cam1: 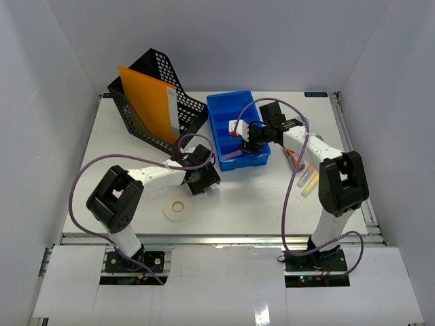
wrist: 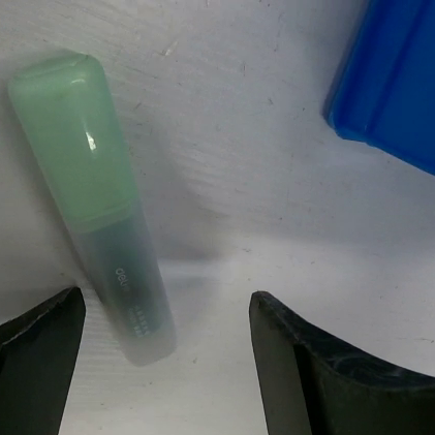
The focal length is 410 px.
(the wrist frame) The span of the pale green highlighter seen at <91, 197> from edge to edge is 2.5cm.
